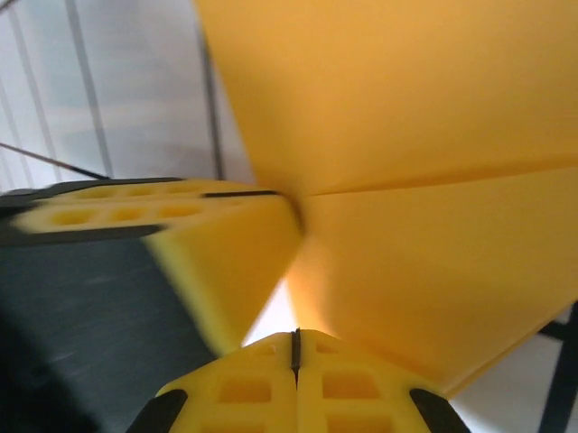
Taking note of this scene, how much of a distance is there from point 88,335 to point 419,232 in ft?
0.239

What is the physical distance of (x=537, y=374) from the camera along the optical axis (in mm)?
69

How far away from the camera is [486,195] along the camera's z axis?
6.6 centimetres

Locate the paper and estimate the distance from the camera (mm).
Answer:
(406, 108), 71 mm

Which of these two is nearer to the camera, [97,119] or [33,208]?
[33,208]

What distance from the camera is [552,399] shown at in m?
0.069

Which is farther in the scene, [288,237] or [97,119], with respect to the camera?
[97,119]

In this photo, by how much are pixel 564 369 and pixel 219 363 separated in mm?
66

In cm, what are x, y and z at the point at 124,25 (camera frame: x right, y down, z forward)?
(-6.3, -7.5, 13.6)

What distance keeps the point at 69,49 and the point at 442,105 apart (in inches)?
7.42

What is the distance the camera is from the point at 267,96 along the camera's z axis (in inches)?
3.78

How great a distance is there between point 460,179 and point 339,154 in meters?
0.028

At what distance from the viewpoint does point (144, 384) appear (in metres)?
0.080

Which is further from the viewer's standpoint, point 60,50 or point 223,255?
point 60,50

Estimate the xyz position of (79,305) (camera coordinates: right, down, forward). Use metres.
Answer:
(-0.042, 0.017, 0.070)

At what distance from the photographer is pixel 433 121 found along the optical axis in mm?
68

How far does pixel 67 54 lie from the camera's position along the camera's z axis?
0.597 ft

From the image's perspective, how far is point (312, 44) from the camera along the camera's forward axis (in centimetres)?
8.2
